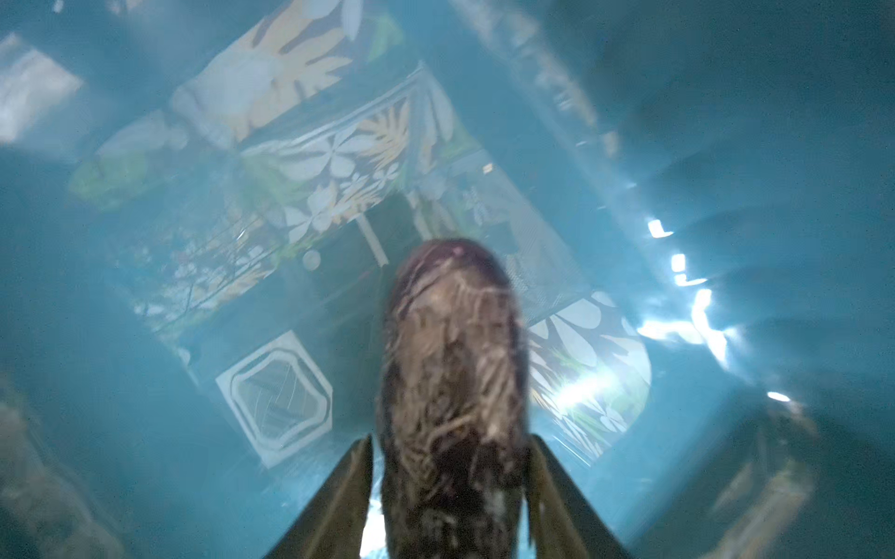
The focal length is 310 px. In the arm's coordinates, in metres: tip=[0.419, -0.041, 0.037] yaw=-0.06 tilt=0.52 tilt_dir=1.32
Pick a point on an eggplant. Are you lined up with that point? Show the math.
Eggplant: at (450, 387)
Going straight down, the gripper lands at: (447, 457)
Gap right in the image ~ -0.002 m
Gap up in the image ~ 0.026 m
Image right, in the arm's axes = (cos(yaw), sin(yaw)) = (cos(-0.06), sin(-0.06)) = (0.998, -0.060)
Image up, in the arm's axes = (-sin(yaw), cos(yaw)) = (0.060, 0.998)
Move = gap right * image right + gap up * image up = -0.002 * (0.998, -0.060) + 0.026 * (0.060, 0.998) = (0.000, 0.026) m
New position = tip + move = (0.419, -0.041) + (0.000, 0.026) = (0.419, -0.015) m
Length of the move = sqrt(0.000**2 + 0.026**2) = 0.026 m
Lined up (within 0.02 m)? 0.026 >= 0.02, so no
